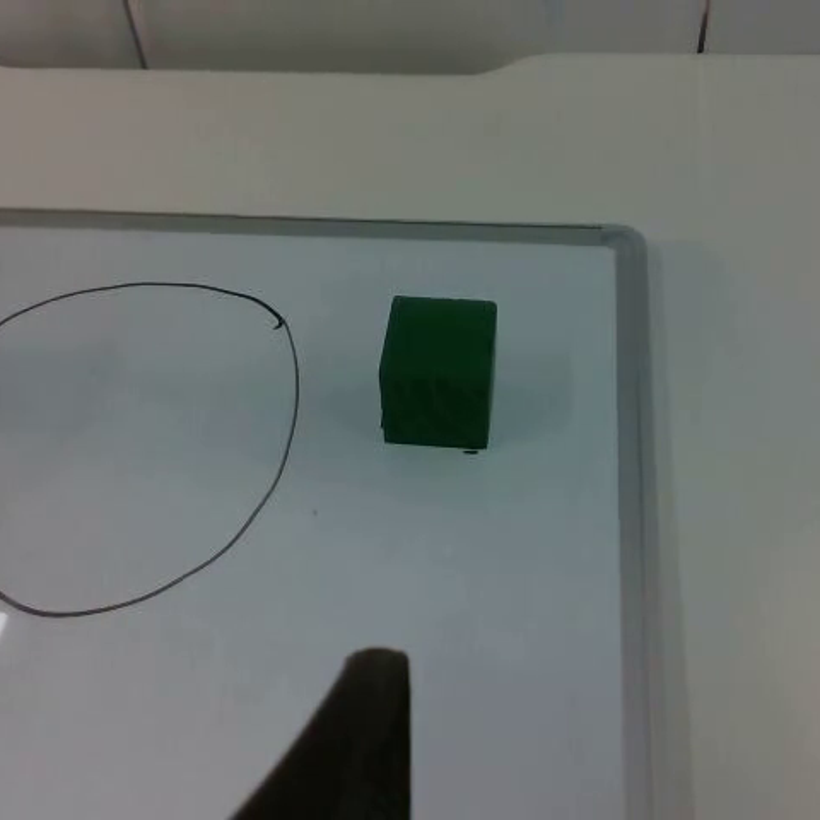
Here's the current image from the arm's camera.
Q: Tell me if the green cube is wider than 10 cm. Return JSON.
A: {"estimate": false}
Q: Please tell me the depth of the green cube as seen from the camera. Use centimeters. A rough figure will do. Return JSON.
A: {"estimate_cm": 46}
